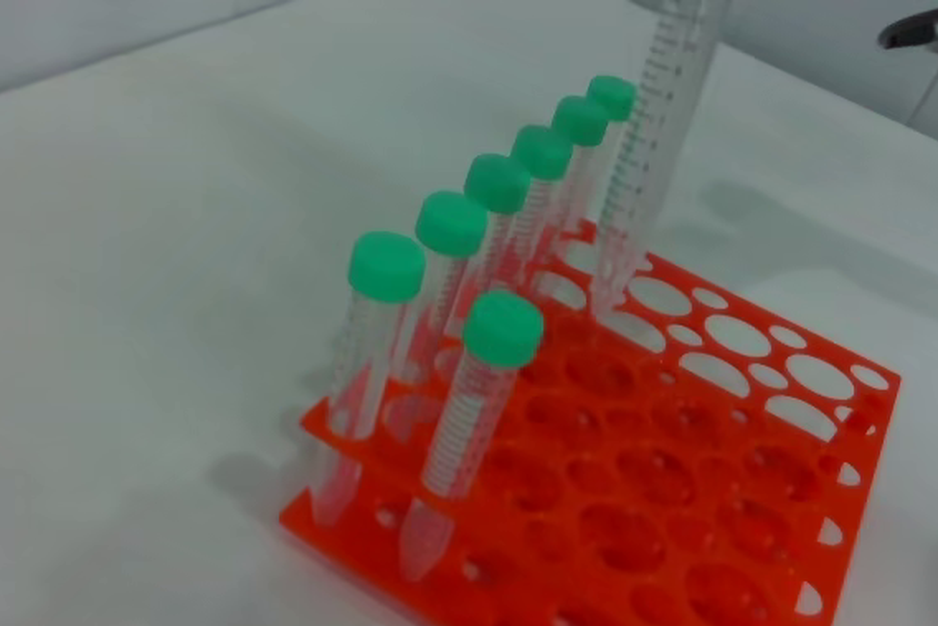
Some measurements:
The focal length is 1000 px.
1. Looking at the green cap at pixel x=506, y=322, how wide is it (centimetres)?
1.9 cm
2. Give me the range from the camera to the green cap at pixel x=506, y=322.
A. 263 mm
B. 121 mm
A
